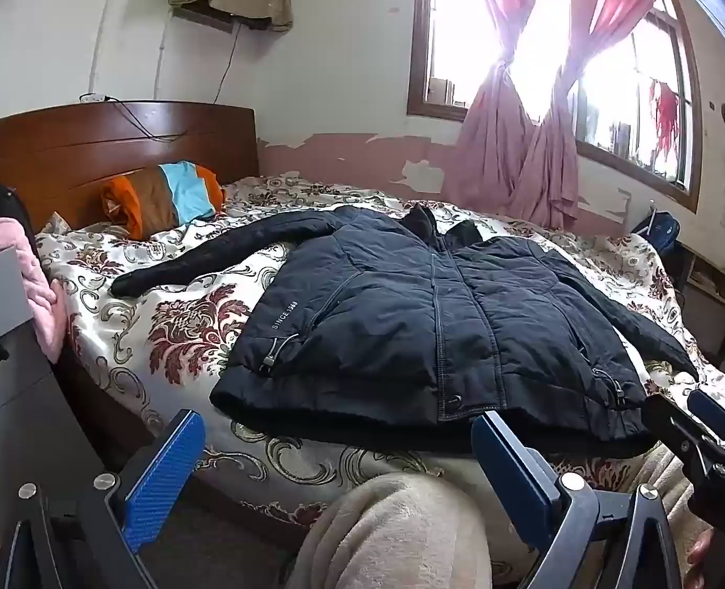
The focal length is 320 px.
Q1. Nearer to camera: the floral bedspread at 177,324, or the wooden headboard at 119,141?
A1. The floral bedspread

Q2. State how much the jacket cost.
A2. Can't tell from the photo.

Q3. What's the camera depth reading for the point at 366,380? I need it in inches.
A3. 10.2 inches

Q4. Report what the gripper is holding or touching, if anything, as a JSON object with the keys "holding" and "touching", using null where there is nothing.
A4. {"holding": null, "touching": null}

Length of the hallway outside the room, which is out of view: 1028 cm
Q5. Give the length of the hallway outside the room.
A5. 1028 cm

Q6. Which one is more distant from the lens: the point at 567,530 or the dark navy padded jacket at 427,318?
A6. The dark navy padded jacket at 427,318

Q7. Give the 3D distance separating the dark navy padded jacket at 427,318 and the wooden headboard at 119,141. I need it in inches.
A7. 47.9 inches

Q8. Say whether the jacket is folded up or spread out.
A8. Spread out.

